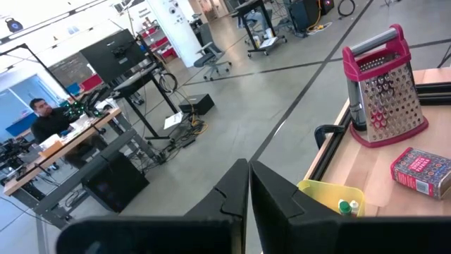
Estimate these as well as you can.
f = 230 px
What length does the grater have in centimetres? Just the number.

24.1

